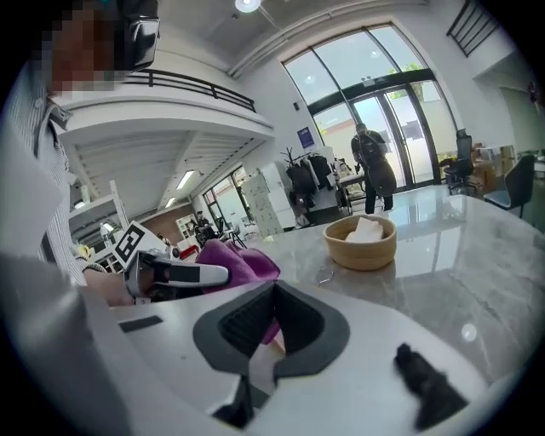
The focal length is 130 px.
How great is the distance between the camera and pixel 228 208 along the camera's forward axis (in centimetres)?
534.2

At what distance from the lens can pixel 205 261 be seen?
15.6cm

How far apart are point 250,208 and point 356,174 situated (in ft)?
9.544

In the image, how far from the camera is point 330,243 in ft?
1.119

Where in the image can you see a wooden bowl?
[363,241]

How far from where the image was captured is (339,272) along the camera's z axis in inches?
12.59

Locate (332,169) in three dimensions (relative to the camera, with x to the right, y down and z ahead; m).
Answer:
(1.261, -1.047, 2.610)

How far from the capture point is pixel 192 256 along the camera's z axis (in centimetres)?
330.2

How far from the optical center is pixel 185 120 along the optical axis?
1291mm

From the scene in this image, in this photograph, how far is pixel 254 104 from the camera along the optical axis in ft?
9.837

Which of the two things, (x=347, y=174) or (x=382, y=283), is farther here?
(x=347, y=174)

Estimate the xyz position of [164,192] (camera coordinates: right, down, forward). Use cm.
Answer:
(-386.0, -88.7, 365.4)

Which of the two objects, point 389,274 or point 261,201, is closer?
point 389,274

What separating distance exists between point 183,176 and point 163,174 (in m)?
0.601

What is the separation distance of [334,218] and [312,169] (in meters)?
1.130

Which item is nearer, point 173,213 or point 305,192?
point 305,192

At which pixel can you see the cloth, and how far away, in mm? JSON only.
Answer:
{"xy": [243, 263], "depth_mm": 160}

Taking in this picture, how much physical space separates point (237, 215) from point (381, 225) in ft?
17.234

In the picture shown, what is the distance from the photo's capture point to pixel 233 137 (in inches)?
113.00
